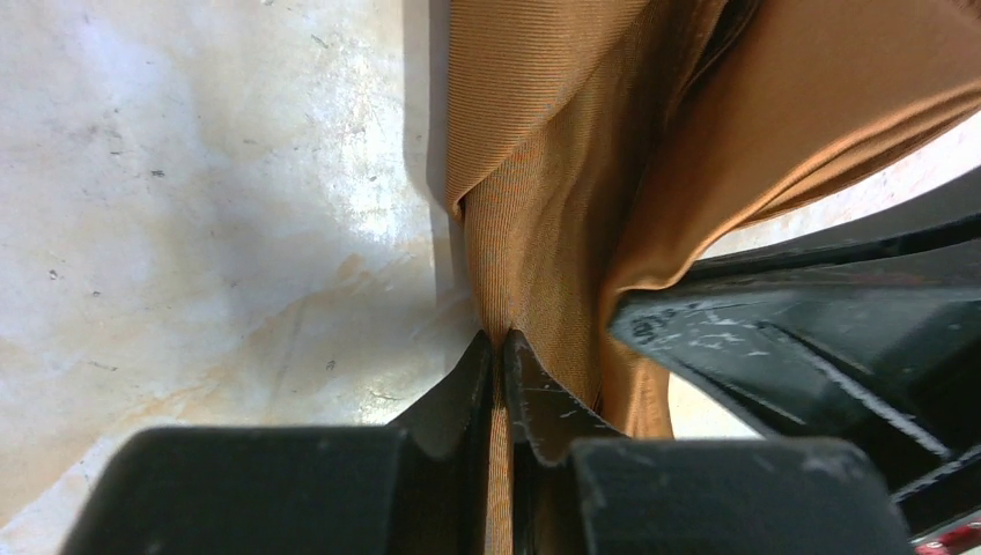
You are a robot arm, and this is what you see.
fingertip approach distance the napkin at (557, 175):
1 inch
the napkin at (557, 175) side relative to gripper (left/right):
right
